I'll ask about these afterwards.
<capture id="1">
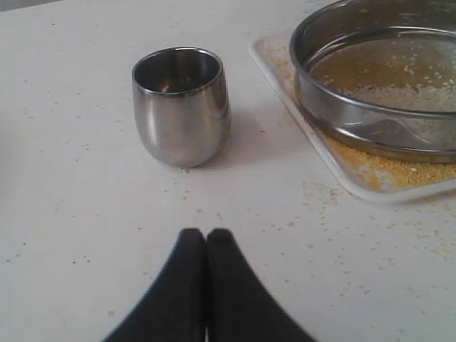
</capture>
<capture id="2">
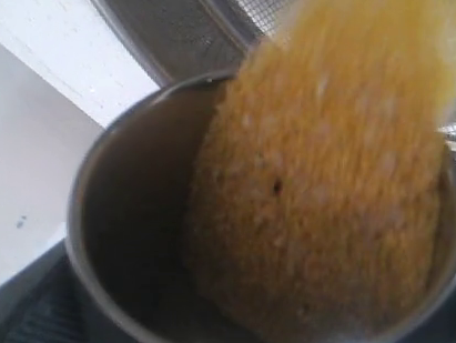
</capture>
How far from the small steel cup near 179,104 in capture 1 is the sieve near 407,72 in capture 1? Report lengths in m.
0.241

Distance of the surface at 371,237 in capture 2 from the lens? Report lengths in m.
0.103

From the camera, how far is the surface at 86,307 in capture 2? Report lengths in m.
0.090

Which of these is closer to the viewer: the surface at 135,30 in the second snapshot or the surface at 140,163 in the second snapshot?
surface at 140,163 in the second snapshot

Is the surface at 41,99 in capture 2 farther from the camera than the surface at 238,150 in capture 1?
yes

